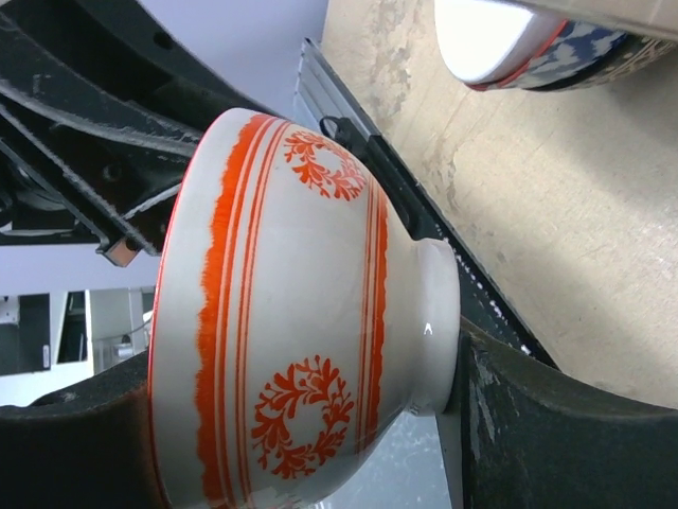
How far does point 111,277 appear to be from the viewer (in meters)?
1.019

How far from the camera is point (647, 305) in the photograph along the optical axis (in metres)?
0.219

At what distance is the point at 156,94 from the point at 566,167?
0.708 ft

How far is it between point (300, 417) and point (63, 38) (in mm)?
164

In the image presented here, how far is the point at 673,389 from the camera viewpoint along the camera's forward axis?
8.26 inches

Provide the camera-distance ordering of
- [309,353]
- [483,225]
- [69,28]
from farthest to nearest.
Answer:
[483,225] > [69,28] > [309,353]

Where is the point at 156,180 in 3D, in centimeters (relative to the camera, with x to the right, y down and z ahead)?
(-7.1, -2.8, 17.7)

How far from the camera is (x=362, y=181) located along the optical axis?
0.106m

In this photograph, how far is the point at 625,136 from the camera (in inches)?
8.89

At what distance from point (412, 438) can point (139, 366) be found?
0.381 m

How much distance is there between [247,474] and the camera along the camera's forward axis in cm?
8.5

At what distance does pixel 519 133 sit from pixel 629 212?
9.1 centimetres

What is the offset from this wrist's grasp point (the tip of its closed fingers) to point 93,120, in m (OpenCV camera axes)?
(-0.077, -0.062, 0.000)

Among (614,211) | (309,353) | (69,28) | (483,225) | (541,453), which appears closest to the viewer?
(541,453)

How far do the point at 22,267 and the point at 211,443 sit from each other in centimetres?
106.1

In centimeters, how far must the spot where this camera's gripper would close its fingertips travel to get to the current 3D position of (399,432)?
34.0

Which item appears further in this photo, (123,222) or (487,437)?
(123,222)

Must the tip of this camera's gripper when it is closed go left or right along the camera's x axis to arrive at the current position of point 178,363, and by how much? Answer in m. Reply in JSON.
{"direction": "left", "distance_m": 0.024}

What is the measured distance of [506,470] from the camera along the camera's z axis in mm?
77

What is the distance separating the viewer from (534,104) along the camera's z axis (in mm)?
279

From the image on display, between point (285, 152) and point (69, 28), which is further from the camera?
point (69, 28)

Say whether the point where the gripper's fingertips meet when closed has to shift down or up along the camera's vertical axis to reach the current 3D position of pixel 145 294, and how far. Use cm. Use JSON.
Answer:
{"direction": "down", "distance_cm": 8.5}

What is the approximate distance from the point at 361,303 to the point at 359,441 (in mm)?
29

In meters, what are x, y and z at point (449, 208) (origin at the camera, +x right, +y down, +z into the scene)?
(0.087, -0.036, 0.366)

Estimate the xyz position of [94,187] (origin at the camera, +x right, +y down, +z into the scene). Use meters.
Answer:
(-0.092, -0.025, 0.172)

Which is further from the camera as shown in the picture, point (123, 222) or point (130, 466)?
point (123, 222)

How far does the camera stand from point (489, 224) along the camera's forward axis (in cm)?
32.3
